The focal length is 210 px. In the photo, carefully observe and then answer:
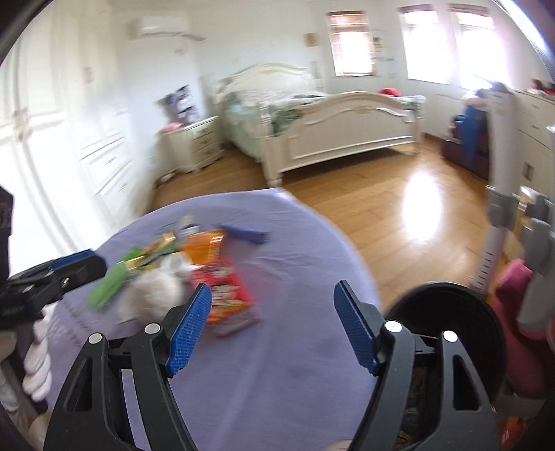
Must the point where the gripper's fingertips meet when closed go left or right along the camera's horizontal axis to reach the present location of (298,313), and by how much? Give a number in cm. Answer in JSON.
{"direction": "right", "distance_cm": 2.4}

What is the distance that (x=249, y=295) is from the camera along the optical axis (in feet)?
0.765

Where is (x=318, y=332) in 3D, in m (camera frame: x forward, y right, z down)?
(0.178, 0.042, 0.093)

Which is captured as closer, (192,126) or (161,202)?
(161,202)

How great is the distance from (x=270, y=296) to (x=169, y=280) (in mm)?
115

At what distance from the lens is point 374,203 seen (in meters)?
1.270

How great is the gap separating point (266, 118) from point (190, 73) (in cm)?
214.3

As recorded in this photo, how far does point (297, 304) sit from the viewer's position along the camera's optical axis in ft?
0.687

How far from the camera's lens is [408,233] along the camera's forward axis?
0.995 meters

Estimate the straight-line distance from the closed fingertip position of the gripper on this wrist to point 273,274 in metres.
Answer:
0.121

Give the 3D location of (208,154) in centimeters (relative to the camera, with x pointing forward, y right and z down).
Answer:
(248.4, -80.8, -98.1)

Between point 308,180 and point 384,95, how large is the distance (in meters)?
1.103

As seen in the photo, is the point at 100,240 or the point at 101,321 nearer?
the point at 101,321

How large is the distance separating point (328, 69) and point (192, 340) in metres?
4.168

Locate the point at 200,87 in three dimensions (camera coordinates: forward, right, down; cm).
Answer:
(249.8, -106.1, -214.3)

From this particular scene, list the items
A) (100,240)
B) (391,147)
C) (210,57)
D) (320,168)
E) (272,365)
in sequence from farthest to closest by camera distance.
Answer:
(210,57), (391,147), (320,168), (100,240), (272,365)

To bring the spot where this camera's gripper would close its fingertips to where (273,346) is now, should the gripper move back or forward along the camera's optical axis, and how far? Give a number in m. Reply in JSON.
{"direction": "forward", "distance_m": 0.049}

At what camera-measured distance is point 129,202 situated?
138.1cm

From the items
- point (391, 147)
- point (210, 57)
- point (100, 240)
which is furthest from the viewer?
point (210, 57)

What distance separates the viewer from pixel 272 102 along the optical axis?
4.435 ft

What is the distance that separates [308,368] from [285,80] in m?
3.716

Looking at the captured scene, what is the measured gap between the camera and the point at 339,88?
9.999ft

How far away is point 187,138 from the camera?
216.4 cm

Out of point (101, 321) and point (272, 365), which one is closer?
point (272, 365)

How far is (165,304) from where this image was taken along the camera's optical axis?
20.0 centimetres

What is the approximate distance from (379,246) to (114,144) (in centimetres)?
195.8

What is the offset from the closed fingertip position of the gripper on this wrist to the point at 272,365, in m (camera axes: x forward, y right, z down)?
(0.034, -0.001, 0.082)
